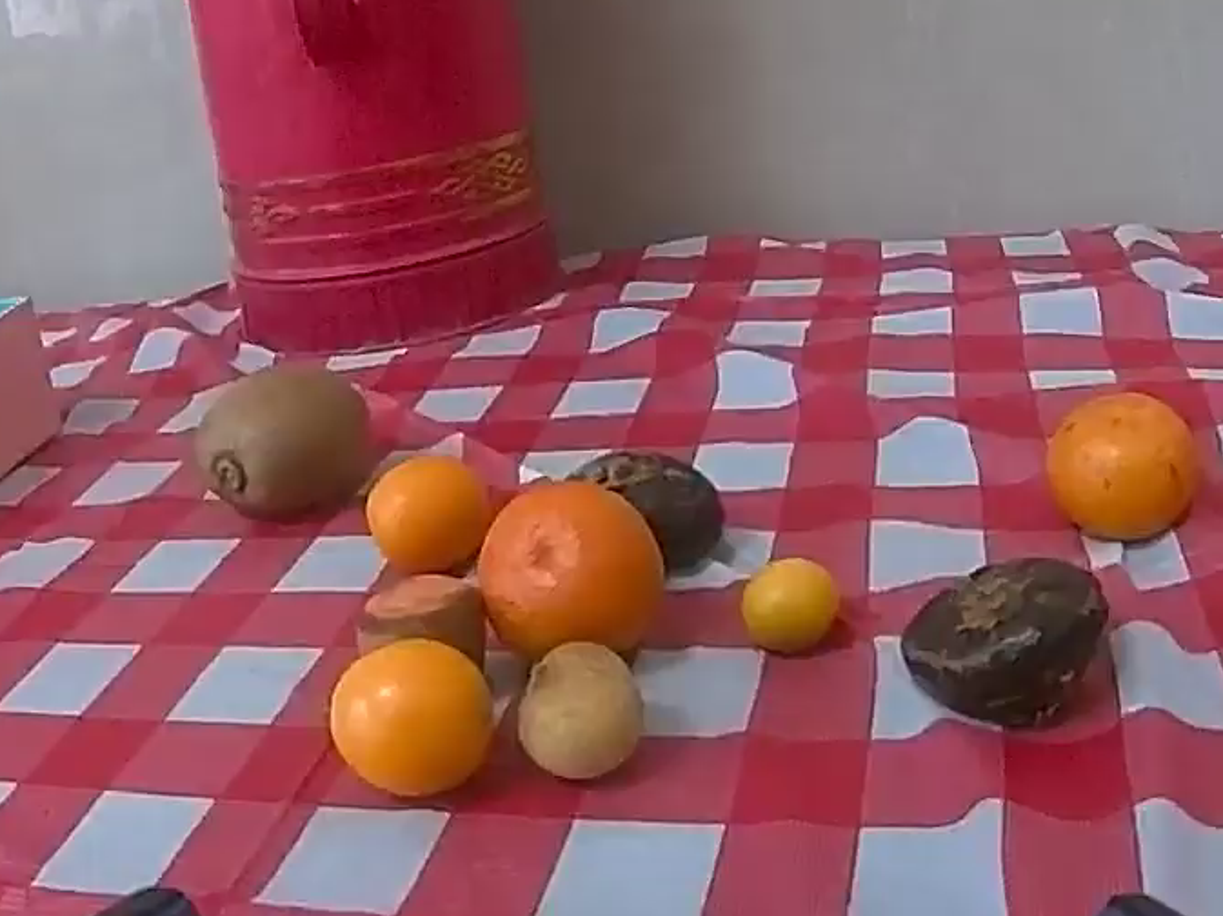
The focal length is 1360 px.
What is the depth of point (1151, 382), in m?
0.413
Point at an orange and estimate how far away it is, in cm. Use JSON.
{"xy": [569, 553], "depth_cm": 29.4}
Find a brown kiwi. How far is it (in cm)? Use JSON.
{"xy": [286, 438], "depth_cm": 39.5}
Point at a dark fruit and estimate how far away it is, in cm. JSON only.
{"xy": [1004, 642], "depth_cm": 25.9}
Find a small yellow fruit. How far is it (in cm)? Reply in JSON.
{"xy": [791, 602], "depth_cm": 30.0}
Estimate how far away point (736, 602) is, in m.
0.329
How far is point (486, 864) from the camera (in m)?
0.253
